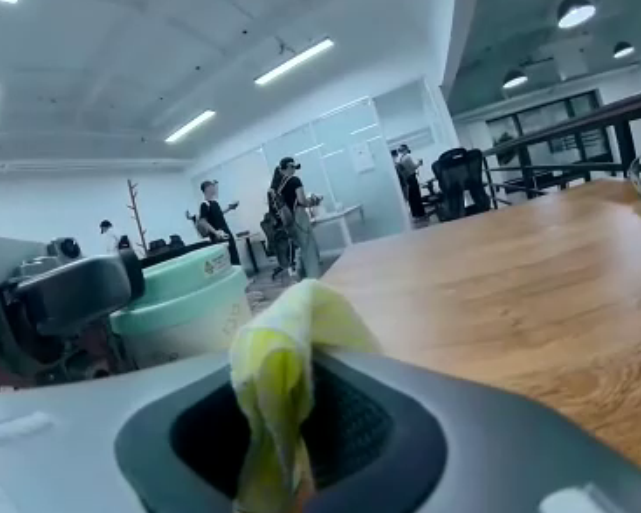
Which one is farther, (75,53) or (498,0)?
(498,0)

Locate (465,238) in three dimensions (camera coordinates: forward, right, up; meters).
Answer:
(0.680, 0.393, 0.040)

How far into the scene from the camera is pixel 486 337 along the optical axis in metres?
0.292

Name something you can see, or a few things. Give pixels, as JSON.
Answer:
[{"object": "cup", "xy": [189, 297]}]

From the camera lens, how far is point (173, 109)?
4022 millimetres

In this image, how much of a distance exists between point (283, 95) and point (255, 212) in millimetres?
2219

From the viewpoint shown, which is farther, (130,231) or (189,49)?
(130,231)

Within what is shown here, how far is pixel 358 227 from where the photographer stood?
4313 mm

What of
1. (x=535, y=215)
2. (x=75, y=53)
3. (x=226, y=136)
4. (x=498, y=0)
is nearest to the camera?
(x=535, y=215)

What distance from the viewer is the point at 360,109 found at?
3.767 m

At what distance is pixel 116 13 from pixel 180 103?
7.663 ft

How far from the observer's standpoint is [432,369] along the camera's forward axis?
280 millimetres

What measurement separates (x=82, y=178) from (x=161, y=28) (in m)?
2.910

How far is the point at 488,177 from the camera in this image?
289.0cm

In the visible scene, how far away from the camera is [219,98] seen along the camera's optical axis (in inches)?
165.21

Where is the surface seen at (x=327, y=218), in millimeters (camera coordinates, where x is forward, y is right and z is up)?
(3087, 87, 438)

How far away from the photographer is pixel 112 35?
1909 mm

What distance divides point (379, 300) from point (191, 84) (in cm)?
489.6
